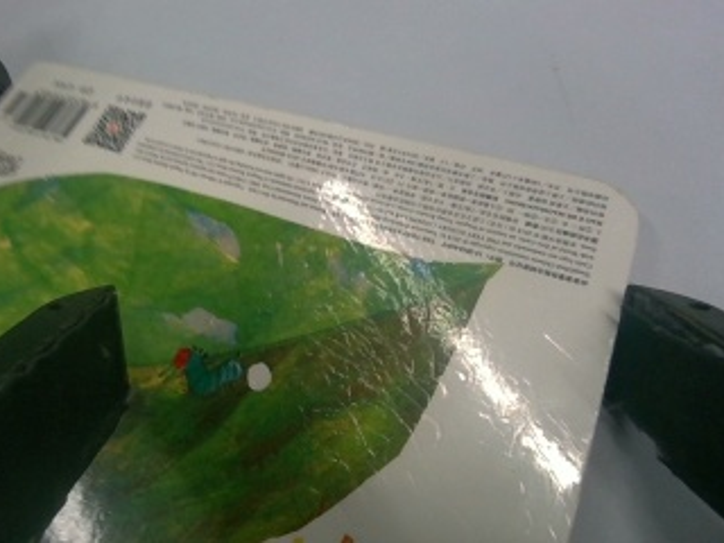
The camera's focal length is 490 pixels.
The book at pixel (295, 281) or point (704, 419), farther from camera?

the book at pixel (295, 281)

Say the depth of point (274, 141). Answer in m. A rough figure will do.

approximately 0.13 m

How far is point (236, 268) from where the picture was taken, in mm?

approximately 103 mm

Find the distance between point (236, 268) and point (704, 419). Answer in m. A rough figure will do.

approximately 0.08 m

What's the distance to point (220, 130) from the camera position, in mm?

approximately 135 mm

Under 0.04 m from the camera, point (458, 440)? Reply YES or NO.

NO

